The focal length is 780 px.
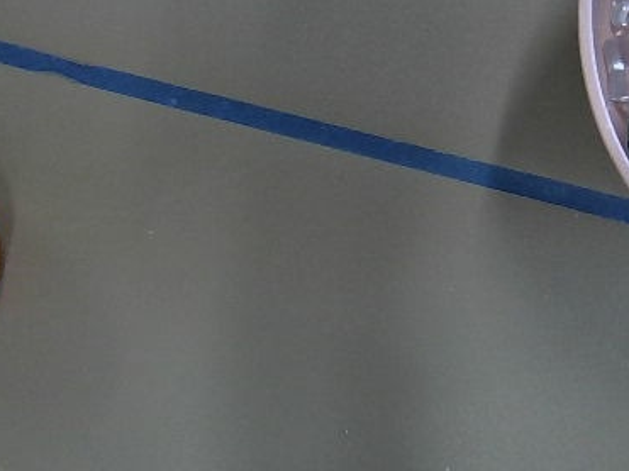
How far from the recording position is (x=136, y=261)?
1.171 ft

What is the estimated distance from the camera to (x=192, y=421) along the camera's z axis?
0.361m

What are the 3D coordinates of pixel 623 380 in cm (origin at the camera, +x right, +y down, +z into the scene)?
(12.9, 6.1, 32.8)

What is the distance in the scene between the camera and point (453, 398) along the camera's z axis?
341 millimetres

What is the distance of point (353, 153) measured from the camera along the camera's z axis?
0.337 m

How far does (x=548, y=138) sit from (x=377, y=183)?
7.4 cm

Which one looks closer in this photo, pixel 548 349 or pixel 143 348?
pixel 548 349

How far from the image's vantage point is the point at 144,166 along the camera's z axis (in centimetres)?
35.2

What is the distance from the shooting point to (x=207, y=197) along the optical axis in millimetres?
349

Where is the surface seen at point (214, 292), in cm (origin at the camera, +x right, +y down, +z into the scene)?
(-4.5, 2.5, 35.3)

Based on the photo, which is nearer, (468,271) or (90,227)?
(468,271)

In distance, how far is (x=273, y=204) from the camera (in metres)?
0.344

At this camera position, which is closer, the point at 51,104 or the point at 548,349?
the point at 548,349

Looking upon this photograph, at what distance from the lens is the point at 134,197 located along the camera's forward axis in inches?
13.94

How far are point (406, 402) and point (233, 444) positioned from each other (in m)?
0.081

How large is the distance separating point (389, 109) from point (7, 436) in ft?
0.765

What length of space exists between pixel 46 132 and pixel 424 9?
0.178 meters

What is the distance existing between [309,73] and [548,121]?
0.338 feet

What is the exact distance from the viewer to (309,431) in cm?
35.2

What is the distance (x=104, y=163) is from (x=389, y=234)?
132mm

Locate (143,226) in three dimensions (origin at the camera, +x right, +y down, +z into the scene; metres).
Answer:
(-0.077, -0.004, 0.355)
